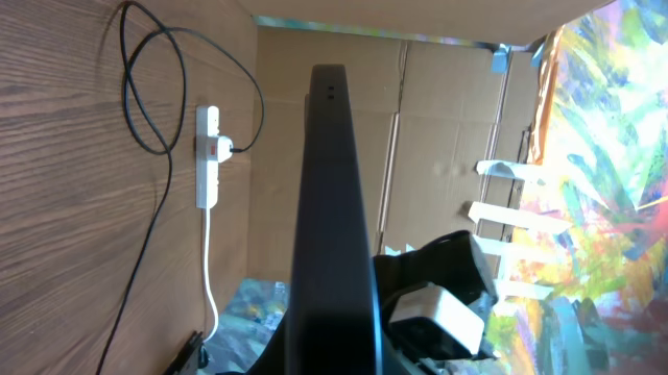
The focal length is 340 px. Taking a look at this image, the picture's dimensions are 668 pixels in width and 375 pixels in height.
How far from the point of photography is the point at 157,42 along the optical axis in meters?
0.493

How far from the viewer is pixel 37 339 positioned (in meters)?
0.339

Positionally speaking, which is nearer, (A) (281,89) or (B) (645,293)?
(A) (281,89)

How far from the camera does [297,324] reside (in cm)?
6.1

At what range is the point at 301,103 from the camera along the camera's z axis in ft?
3.395

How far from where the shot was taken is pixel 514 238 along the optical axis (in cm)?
111.0

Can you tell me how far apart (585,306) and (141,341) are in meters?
1.344

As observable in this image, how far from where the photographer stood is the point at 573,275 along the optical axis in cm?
114.0

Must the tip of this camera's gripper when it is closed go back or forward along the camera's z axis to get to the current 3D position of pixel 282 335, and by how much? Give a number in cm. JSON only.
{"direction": "back", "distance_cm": 2.0}

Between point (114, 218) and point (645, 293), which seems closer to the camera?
point (114, 218)

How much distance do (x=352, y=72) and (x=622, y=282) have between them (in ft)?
3.784

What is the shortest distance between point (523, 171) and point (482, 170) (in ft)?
0.402

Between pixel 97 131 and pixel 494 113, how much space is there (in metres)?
0.999

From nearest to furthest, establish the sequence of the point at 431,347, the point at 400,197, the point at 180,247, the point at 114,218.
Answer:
the point at 431,347 < the point at 114,218 < the point at 180,247 < the point at 400,197

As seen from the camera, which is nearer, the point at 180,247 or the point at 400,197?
the point at 180,247

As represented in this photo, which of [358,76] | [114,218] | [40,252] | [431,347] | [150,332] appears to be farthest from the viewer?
[358,76]

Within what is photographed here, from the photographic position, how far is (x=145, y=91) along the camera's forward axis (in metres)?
0.479

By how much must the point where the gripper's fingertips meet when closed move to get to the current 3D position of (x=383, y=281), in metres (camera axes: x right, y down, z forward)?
(0.046, 0.054, 0.221)

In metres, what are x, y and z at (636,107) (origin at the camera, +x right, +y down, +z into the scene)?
(0.926, -0.248, 1.032)

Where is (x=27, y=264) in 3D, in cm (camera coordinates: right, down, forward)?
(-29.2, 7.2, 32.0)

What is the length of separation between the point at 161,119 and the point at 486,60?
898 mm

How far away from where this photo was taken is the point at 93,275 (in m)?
0.410

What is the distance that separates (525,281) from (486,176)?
40.3 cm

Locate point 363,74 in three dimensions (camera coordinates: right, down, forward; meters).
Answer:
(0.086, -0.339, 1.009)

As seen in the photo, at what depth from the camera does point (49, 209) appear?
33.7 cm

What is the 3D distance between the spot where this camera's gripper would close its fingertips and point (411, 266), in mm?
232

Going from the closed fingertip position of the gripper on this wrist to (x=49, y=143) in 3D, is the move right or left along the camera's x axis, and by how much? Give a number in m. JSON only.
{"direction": "left", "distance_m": 0.279}
